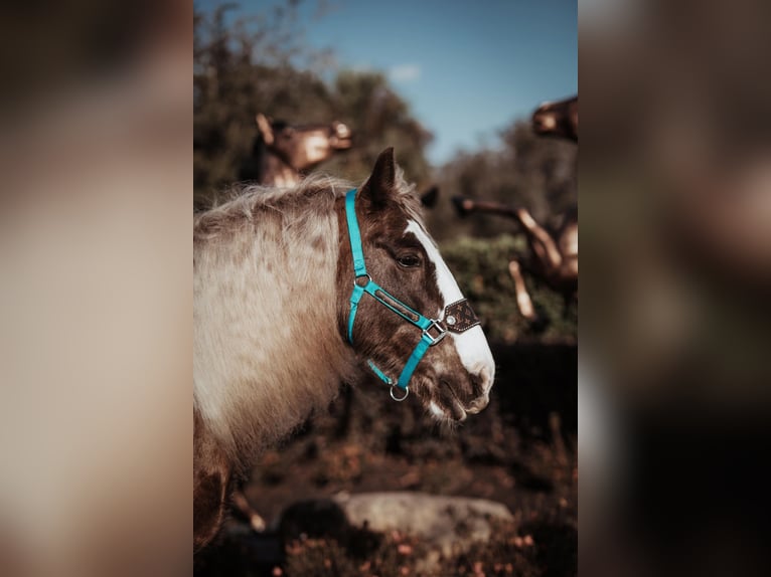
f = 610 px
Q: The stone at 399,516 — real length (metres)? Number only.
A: 0.80
